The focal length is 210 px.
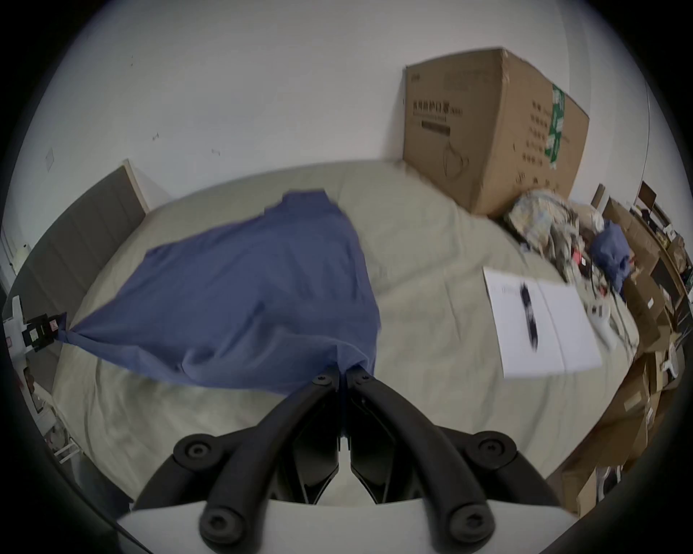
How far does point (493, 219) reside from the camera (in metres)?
0.48

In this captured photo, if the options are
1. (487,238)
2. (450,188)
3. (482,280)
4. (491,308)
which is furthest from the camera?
(450,188)

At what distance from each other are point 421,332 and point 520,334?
17.9 cm

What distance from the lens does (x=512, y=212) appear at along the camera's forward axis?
16.32 inches

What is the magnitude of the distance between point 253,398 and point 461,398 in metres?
0.25

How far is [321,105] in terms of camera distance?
68.3 cm

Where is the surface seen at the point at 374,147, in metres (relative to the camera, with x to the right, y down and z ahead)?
(0.135, -0.629, 0.859)

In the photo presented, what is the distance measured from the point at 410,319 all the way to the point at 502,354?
153mm

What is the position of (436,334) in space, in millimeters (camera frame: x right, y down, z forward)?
(126, 80, 261)

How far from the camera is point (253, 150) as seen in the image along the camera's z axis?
0.78 metres

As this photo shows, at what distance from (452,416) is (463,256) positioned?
0.30 metres

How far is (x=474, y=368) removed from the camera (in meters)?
0.22

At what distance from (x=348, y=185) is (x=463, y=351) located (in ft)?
1.87

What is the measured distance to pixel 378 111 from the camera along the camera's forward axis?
0.73 meters

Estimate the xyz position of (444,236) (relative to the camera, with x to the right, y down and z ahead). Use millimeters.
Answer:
(217, -91, 415)

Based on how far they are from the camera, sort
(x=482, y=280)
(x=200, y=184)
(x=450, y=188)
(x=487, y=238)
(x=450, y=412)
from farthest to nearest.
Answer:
1. (x=200, y=184)
2. (x=450, y=188)
3. (x=487, y=238)
4. (x=482, y=280)
5. (x=450, y=412)

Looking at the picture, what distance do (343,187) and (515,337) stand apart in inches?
23.26

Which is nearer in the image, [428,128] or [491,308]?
[491,308]

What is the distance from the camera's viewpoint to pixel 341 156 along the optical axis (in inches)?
34.38

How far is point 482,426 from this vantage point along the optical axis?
167 millimetres

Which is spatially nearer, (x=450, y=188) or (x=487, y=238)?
(x=487, y=238)

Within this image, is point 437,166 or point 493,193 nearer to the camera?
point 493,193

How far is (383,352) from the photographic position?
0.25 m
